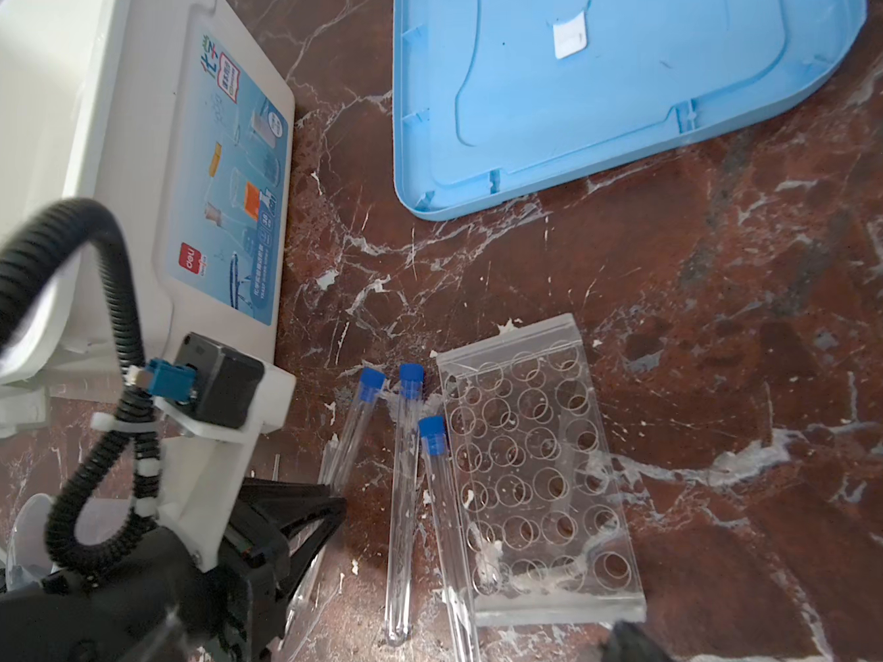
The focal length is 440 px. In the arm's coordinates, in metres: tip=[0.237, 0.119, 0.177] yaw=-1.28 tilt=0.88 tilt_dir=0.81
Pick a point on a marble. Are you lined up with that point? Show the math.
Marble: pixel (793, 275)
Where the gripper would land if lowered vertically: (549, 566)
Offset right in the picture ≈ 0.123 m
Offset up in the picture ≈ 0.126 m
Picture right, in the arm's axes = (cos(yaw), sin(yaw)) = (cos(-1.28), sin(-1.28)) = (0.287, -0.958)
Picture up, in the arm's axes = (-sin(yaw), cos(yaw)) = (0.958, 0.287)
Move = offset right · picture right + offset up · picture up = 0.123 · (0.287, -0.958) + 0.126 · (0.958, 0.287) = (0.156, -0.082) m
New position = tip + move = (0.237, 0.119) + (0.156, -0.082) = (0.393, 0.037) m
Distance to move = √(0.156² + (-0.082)²) = 0.176 m
Lined up (within 0.02 m)? 0.176 ≥ 0.02, so no
